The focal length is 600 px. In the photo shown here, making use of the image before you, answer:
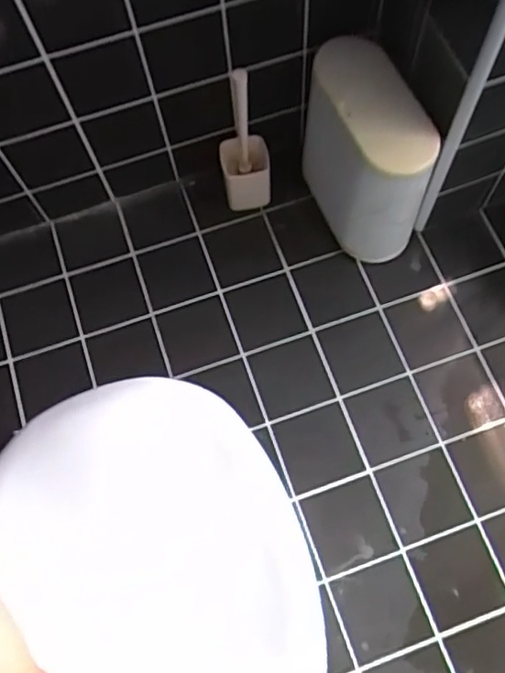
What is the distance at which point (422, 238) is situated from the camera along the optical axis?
4.114ft

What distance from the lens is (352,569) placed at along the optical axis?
1089 millimetres

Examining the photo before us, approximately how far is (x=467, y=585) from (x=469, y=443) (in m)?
0.25

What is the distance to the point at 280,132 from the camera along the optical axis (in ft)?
4.36

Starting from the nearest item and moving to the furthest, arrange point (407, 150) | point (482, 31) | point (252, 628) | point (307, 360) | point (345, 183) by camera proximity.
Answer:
point (252, 628), point (482, 31), point (407, 150), point (345, 183), point (307, 360)

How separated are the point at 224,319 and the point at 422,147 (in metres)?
0.53

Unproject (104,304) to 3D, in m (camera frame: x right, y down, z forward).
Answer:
(-0.314, -0.069, 1.291)

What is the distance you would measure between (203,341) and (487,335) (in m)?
0.58

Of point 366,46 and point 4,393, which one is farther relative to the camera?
point 4,393

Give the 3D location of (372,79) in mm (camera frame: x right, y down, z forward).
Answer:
(207, -444, 1028)

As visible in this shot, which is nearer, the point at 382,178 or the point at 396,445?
the point at 382,178

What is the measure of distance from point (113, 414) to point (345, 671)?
0.64m

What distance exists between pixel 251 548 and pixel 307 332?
581 mm

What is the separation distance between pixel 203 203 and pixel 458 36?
699 millimetres

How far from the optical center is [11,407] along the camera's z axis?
1.29 m

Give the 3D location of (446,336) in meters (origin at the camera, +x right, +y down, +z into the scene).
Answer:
(0.393, 0.000, 1.210)

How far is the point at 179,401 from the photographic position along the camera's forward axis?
0.77 meters

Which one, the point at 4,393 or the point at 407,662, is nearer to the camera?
the point at 407,662

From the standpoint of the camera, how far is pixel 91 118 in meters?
1.13

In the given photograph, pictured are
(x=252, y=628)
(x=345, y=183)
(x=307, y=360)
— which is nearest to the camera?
(x=252, y=628)

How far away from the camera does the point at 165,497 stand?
2.524 ft

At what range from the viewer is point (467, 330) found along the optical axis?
47.48 inches

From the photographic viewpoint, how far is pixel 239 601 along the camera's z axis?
28.06 inches
